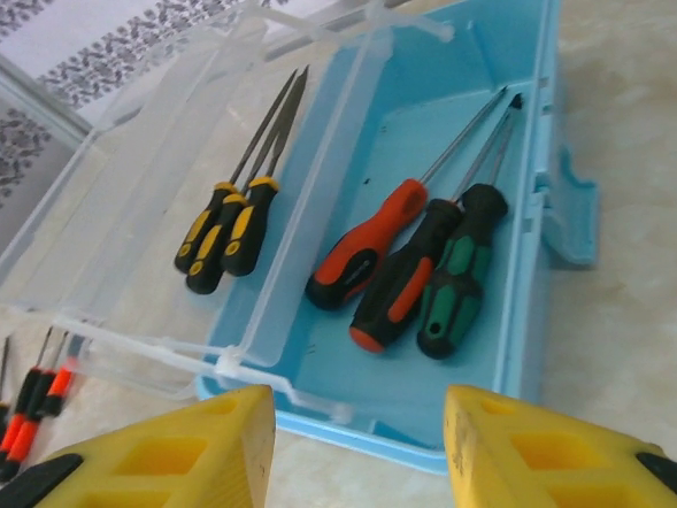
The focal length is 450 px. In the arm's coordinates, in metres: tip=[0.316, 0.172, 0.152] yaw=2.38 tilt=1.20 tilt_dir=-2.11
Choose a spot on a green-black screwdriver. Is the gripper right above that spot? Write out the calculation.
Green-black screwdriver: pixel (458, 284)
Going straight down, the gripper lands at: (525, 502)
Gap right in the picture ≈ -0.004 m
Gap up in the picture ≈ 0.093 m
Picture right, in the arm's axes = (cos(yaw), sin(yaw)) = (cos(2.38), sin(2.38)) = (-0.724, 0.690)
Picture up, in the arm's axes = (-sin(yaw), cos(yaw)) = (-0.690, -0.724)
Move = gap right * picture right + gap up * picture up = -0.004 * (-0.724, 0.690) + 0.093 * (-0.690, -0.724) = (-0.061, -0.070) m
New position = tip + move = (0.316, 0.172) + (-0.061, -0.070) = (0.255, 0.102) m
Distance to move = sqrt((-0.061)^2 + (-0.070)^2) = 0.093 m
Lined up (within 0.02 m)? 0.093 >= 0.02, so no
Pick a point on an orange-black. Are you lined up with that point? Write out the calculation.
Orange-black: pixel (368, 244)
Going straight down, the gripper lands at: (525, 502)
Gap right in the picture ≈ -0.054 m
Gap up in the picture ≈ 0.139 m
Picture right, in the arm's axes = (cos(yaw), sin(yaw)) = (cos(2.38), sin(2.38)) = (-0.724, 0.690)
Picture up, in the arm's axes = (-sin(yaw), cos(yaw)) = (-0.690, -0.724)
Move = gap right * picture right + gap up * picture up = -0.054 * (-0.724, 0.690) + 0.139 * (-0.690, -0.724) = (-0.057, -0.138) m
New position = tip + move = (0.316, 0.172) + (-0.057, -0.138) = (0.259, 0.034) m
Distance to move = sqrt((-0.057)^2 + (-0.138)^2) = 0.149 m
Lined up (within 0.02 m)? 0.149 >= 0.02, so no
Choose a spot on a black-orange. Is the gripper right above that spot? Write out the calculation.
Black-orange: pixel (405, 276)
Going straight down, the gripper lands at: (525, 502)
Gap right in the picture ≈ -0.031 m
Gap up in the picture ≈ 0.107 m
Picture right, in the arm's axes = (cos(yaw), sin(yaw)) = (cos(2.38), sin(2.38)) = (-0.724, 0.690)
Picture up, in the arm's axes = (-sin(yaw), cos(yaw)) = (-0.690, -0.724)
Move = gap right * picture right + gap up * picture up = -0.031 * (-0.724, 0.690) + 0.107 * (-0.690, -0.724) = (-0.051, -0.099) m
New position = tip + move = (0.316, 0.172) + (-0.051, -0.099) = (0.265, 0.073) m
Distance to move = sqrt((-0.051)^2 + (-0.099)^2) = 0.111 m
Lined up (within 0.02 m)? 0.111 >= 0.02, so no
